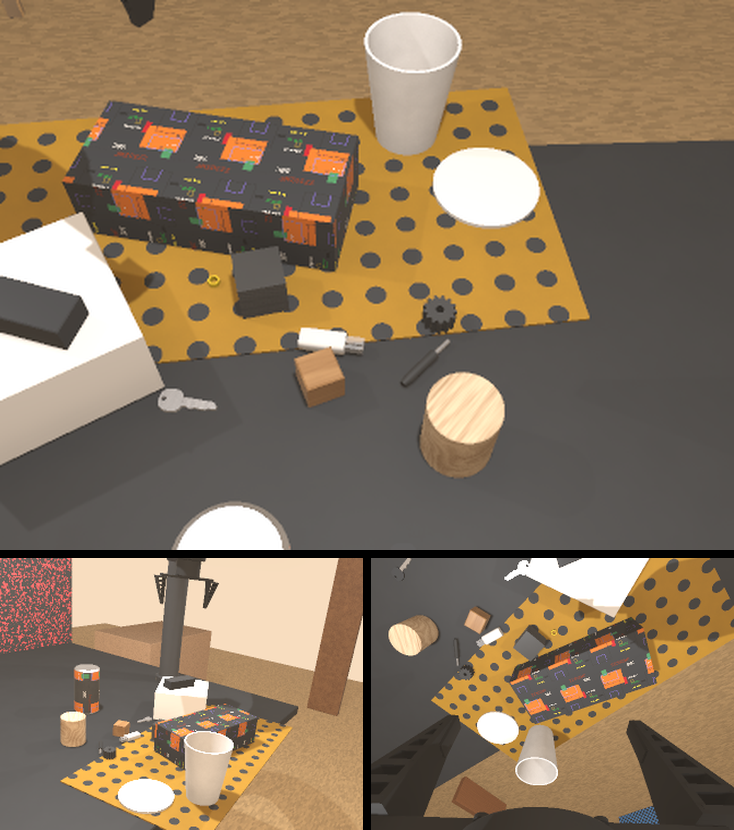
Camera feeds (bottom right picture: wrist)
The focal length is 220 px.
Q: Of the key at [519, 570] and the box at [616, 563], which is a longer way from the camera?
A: The key.
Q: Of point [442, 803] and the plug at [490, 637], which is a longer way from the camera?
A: Point [442, 803].
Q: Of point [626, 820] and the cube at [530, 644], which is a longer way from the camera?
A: Point [626, 820].
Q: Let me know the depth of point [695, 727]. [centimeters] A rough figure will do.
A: ~167 cm.
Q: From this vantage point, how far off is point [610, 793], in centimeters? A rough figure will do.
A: ~212 cm.
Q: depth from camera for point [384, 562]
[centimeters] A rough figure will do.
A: ~36 cm.
